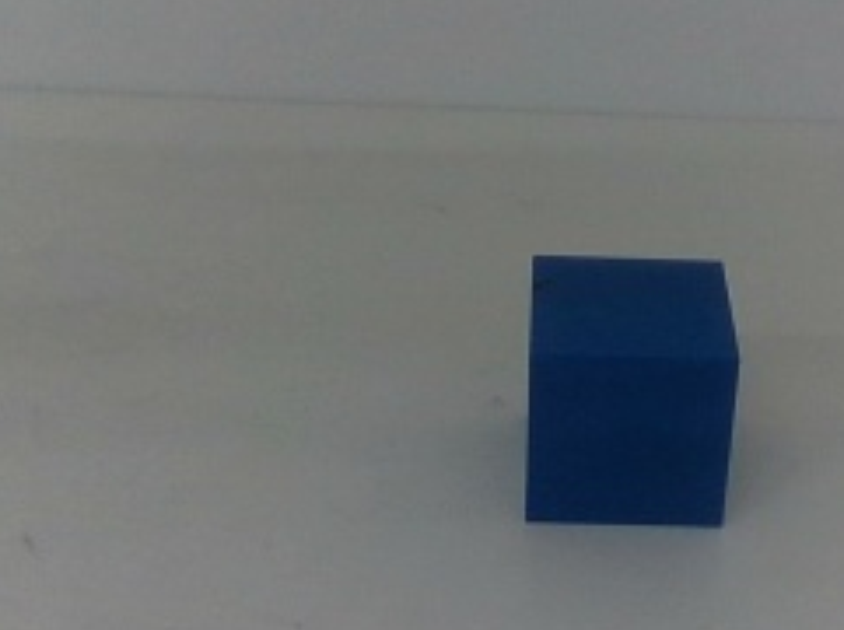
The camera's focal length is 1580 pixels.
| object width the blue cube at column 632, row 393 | 5.0 cm |
